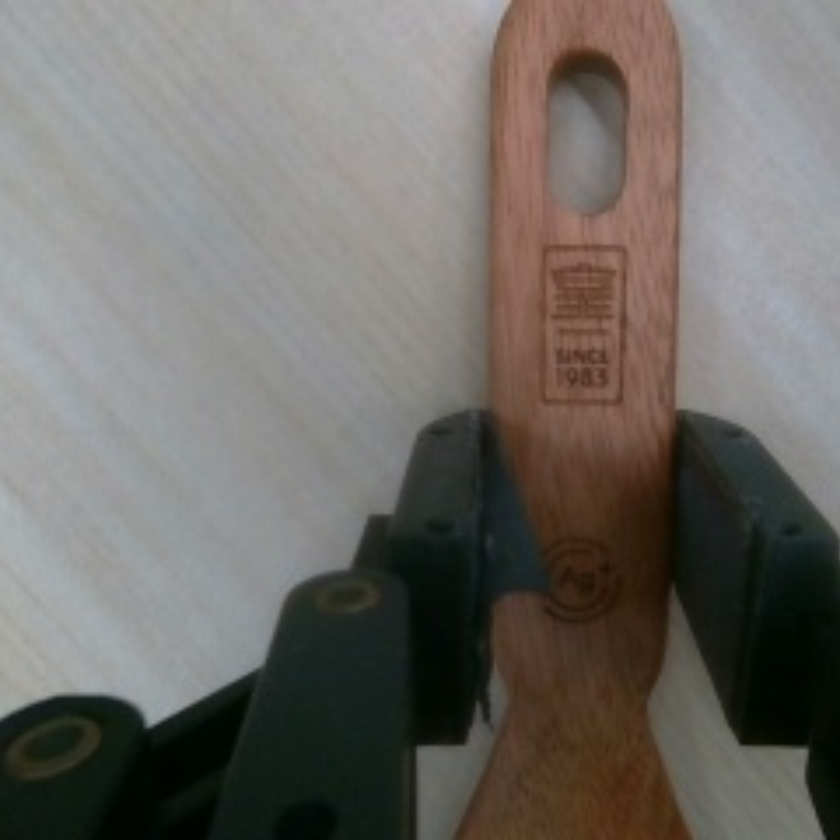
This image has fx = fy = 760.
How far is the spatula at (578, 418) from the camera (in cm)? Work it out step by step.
Real size ≈ 2.1 cm
Endpoints: (495, 418), (673, 418)
Size in pixels = 673 - 495 = 178 px
Depth = focal length · real size / size in pixels = 760 · 2.1 / 178 = 9.0 cm
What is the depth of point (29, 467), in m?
0.117
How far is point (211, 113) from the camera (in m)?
0.110
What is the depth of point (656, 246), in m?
0.088
